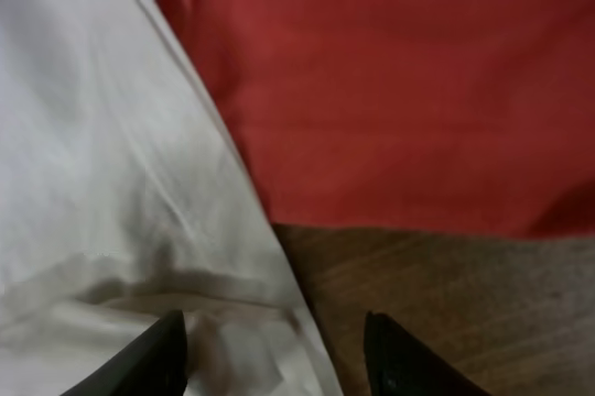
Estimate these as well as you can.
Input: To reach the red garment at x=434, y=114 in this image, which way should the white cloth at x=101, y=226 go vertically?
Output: Up
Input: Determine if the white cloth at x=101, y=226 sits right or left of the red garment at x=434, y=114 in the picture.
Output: Left
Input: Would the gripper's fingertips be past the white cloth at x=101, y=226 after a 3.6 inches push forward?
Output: Yes
